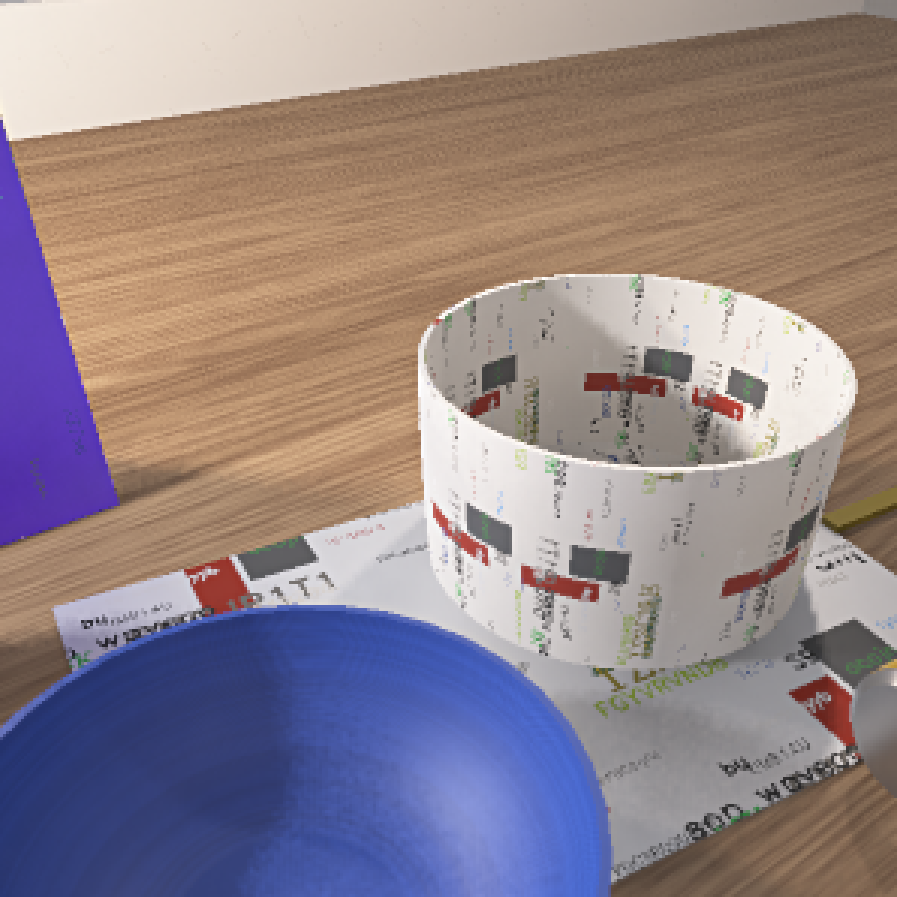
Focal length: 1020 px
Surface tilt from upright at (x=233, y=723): 42°
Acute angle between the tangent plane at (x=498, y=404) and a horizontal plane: 87°
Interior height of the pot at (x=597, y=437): 9 cm
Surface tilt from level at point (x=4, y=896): 53°
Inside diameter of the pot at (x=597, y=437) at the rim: 17 cm
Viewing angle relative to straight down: 59°
